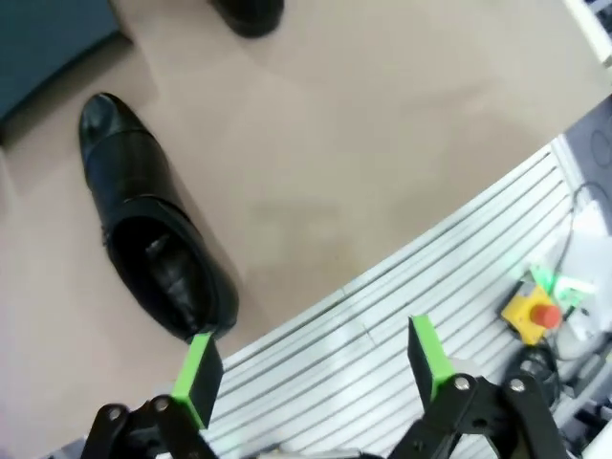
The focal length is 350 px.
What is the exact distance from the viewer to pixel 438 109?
364 mm

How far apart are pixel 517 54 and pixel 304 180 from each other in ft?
1.171

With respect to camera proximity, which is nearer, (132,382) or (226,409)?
(132,382)

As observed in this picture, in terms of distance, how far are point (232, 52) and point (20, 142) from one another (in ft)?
0.935

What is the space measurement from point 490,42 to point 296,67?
0.881 ft

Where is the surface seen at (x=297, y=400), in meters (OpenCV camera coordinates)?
(-0.020, 0.251, 0.490)

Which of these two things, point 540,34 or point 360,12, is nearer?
point 360,12

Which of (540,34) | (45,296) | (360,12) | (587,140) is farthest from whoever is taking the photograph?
(587,140)

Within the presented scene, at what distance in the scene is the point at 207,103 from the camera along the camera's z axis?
13.19 inches

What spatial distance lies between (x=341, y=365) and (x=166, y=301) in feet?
1.037

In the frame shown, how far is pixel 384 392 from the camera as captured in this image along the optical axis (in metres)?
0.504

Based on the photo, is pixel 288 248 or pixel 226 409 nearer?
pixel 288 248

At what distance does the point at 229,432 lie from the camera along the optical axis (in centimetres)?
47.9

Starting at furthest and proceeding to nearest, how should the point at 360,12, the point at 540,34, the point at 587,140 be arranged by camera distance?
the point at 587,140 > the point at 540,34 > the point at 360,12

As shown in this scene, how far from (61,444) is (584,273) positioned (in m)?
0.837

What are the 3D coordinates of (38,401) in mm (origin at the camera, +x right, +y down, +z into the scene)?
(-351, 214, 311)

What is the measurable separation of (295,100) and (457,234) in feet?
1.075

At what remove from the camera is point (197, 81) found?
0.333m

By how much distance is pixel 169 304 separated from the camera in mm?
265

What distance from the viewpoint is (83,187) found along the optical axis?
1.050ft

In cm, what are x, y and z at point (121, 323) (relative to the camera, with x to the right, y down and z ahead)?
(-20.2, 9.5, 32.7)

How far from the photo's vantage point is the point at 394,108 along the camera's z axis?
35.8cm

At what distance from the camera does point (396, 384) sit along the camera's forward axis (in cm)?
50.6
